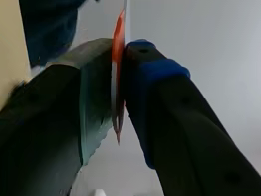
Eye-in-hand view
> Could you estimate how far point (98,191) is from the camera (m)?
2.38 metres
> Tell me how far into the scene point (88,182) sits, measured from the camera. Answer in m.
2.63 metres
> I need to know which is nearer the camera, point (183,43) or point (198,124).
Point (198,124)
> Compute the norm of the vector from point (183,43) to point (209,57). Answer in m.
0.15 metres
